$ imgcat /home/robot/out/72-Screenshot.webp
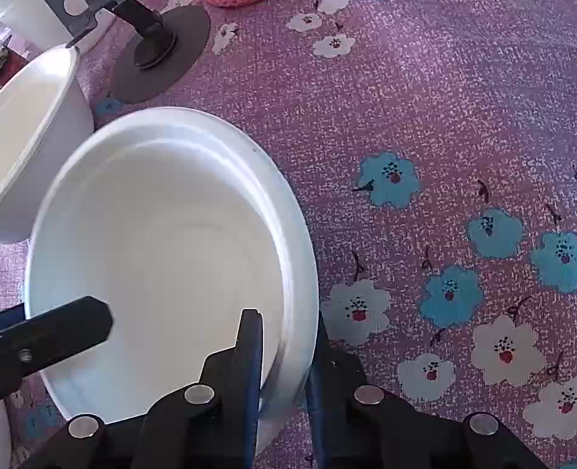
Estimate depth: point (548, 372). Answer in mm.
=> 99 mm.
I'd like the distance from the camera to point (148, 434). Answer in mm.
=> 64 mm.
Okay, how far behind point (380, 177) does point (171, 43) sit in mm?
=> 75 mm.
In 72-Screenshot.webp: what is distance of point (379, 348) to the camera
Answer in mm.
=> 128 mm.
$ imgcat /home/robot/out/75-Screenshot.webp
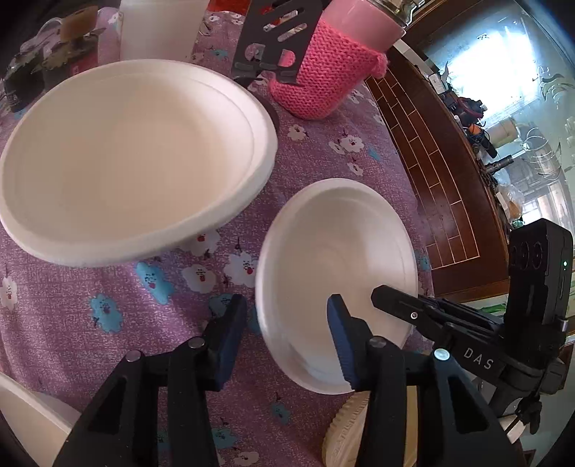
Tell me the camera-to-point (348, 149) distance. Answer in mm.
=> 222 mm.
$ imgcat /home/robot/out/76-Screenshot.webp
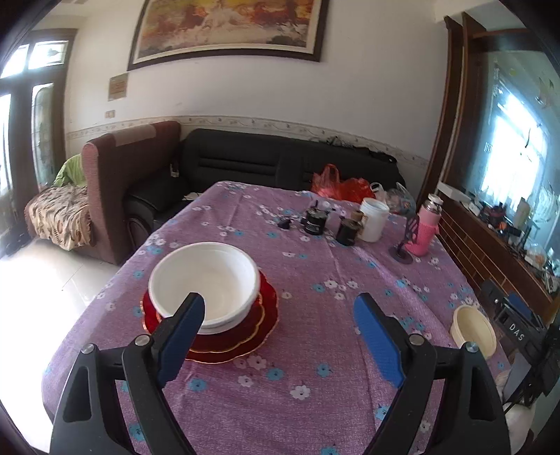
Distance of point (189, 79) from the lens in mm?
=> 1434 mm.
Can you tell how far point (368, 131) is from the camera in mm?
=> 1595 mm.
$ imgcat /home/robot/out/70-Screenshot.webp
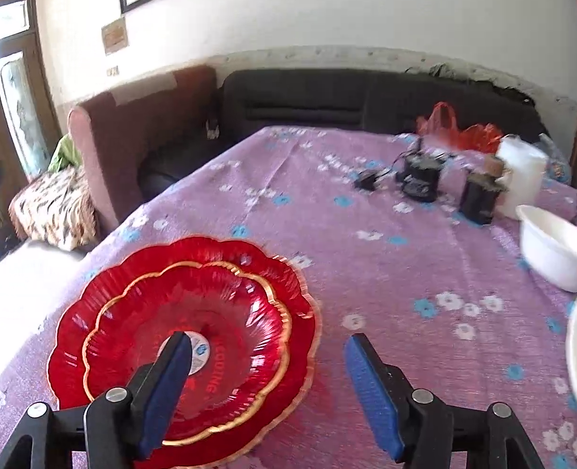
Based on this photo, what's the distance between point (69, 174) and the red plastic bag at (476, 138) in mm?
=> 2585 mm.
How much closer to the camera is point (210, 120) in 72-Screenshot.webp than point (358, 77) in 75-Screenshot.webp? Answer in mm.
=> 32 mm.
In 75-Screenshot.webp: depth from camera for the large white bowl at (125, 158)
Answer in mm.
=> 109 mm.
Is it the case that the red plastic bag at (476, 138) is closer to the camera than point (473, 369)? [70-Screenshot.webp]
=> No.
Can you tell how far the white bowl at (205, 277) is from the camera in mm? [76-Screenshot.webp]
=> 322 mm.
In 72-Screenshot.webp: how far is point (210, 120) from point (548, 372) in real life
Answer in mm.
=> 144 mm.
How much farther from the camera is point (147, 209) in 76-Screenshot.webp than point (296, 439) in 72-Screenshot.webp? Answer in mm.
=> 1045 mm.
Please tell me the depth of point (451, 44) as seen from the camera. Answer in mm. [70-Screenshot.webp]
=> 1155 mm.
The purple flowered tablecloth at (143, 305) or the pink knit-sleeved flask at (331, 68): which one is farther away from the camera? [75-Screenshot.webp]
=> The pink knit-sleeved flask.
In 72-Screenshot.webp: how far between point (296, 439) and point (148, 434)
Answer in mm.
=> 87 mm.
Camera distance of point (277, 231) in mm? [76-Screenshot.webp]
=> 568 mm.
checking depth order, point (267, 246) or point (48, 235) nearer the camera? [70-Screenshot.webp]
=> Point (267, 246).
